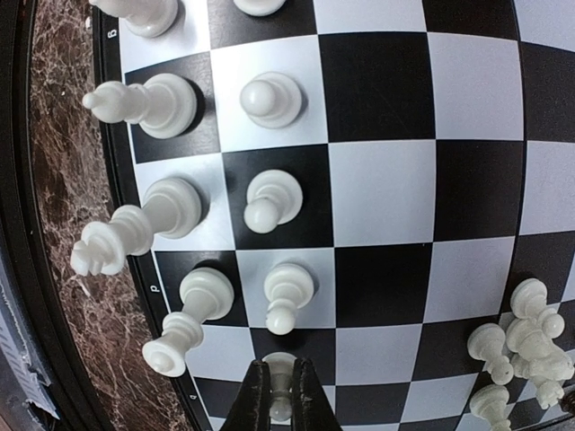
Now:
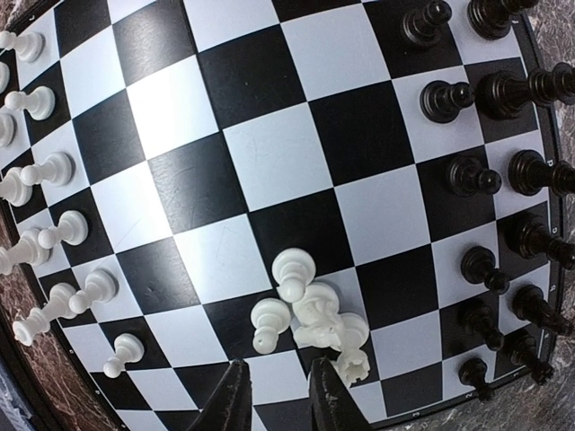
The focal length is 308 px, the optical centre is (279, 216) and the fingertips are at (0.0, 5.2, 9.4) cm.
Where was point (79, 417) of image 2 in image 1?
[125, 402]
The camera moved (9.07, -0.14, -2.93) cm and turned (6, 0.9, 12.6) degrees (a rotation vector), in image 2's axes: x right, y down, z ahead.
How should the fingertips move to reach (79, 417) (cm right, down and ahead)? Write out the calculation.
Same point in image 1: (125, 402)
Lens distortion: too large to triangulate
Depth by eye ≈ 18.2 cm
Right of the camera ≈ -16.8 cm
Down from the camera ≈ 16.9 cm
Offset = (right, down, depth) - fingertips = (-16.8, 16.9, 18.2) - (0.0, 5.2, 9.4) = (-16.8, 11.7, 8.8) cm
Between the fingers? no
